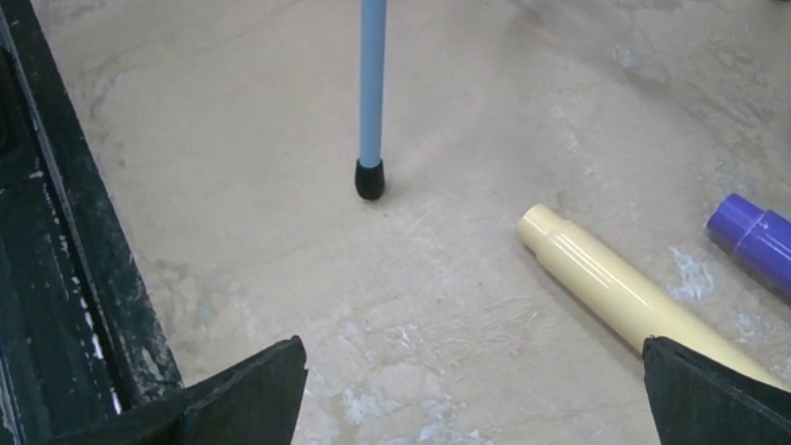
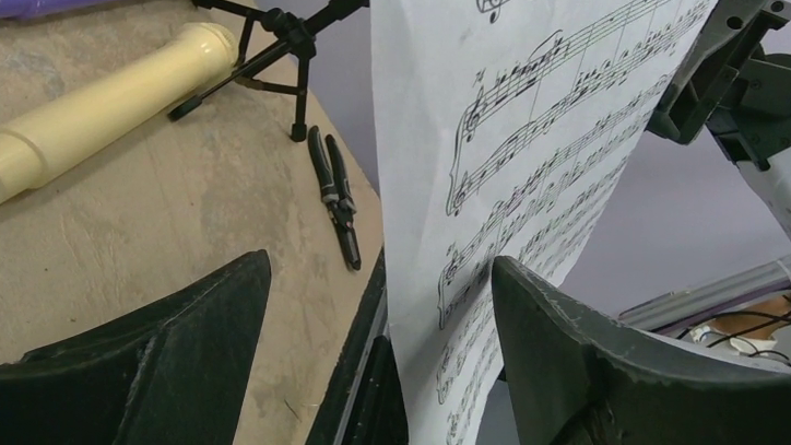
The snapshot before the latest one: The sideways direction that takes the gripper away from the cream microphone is left.
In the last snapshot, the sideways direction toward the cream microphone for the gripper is left.
